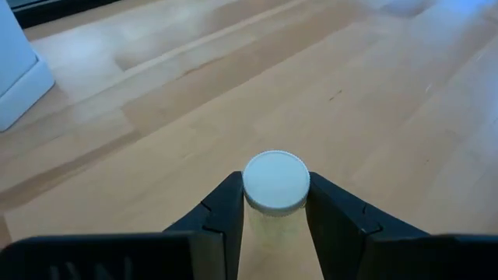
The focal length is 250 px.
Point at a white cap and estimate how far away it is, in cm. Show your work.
Position in the image: (275, 173)
Edges: (276, 150), (276, 215)
Size in the image = 215 - 150 = 65 px
Actual size ≈ 2.7 cm
Depth = focal length * actual size / size in the image = 250 * 2.7 / 65 = 10.4 cm
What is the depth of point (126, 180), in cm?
19.8
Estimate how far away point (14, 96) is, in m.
0.219
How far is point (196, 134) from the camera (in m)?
0.227
